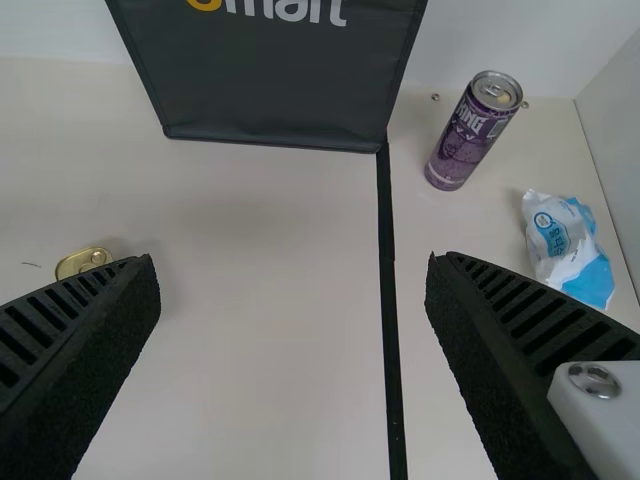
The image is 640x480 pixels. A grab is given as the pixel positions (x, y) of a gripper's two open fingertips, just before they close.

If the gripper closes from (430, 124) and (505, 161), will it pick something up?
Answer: No

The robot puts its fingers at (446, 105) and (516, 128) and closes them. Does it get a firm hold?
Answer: Yes

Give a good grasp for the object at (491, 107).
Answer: [[451, 94], [516, 128]]

